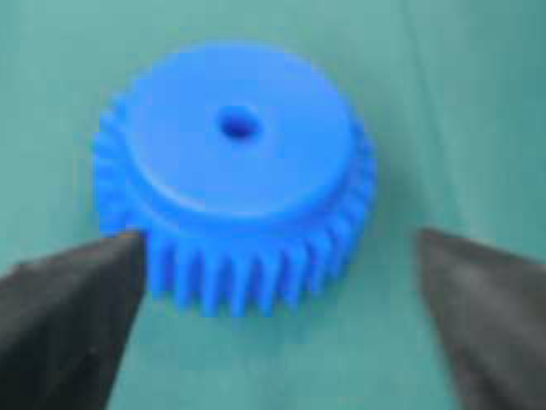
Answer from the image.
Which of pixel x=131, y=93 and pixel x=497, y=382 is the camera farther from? Pixel x=131, y=93 sits farther back.
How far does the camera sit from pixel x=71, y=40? I'd estimate 38.6 cm.
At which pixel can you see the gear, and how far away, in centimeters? x=235, y=176, 31.1 cm
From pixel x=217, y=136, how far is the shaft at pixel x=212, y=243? I can't see the shaft here.
